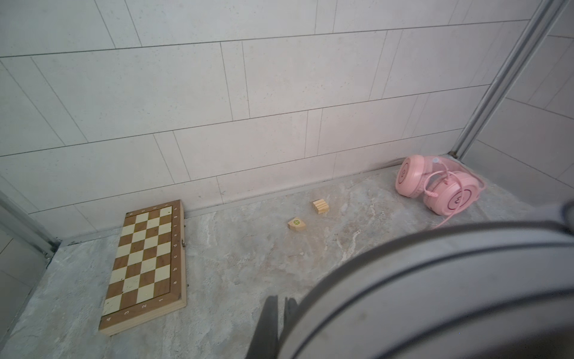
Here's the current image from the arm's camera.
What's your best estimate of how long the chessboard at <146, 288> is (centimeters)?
Around 23.7 cm
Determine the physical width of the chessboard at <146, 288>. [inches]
Around 5.3 in
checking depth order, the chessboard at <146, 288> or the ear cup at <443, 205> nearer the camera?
The chessboard
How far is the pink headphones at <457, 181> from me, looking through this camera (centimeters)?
Around 42.5 cm
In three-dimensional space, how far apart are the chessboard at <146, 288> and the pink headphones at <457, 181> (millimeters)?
Around 639 mm
